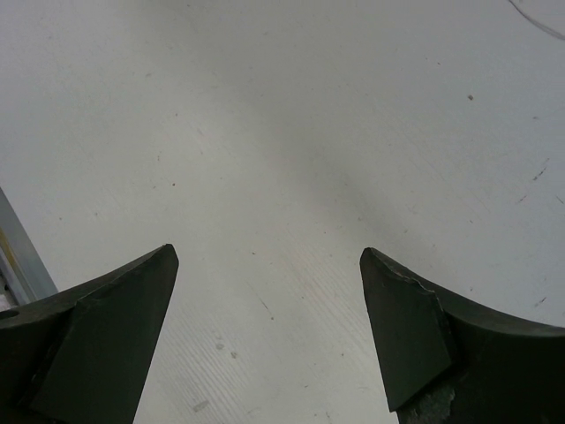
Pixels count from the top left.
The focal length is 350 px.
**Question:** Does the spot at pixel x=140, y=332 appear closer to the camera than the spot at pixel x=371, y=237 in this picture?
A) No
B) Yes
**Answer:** B

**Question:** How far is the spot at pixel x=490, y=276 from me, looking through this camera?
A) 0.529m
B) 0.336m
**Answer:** B

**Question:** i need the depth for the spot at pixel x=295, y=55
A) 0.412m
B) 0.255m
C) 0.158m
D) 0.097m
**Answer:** A

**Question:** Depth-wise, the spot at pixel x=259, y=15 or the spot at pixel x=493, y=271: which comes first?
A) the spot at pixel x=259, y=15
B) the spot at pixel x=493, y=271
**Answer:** B

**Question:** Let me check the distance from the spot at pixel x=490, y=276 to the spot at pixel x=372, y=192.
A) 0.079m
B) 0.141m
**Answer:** B

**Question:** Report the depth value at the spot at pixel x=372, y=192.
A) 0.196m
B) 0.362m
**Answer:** B

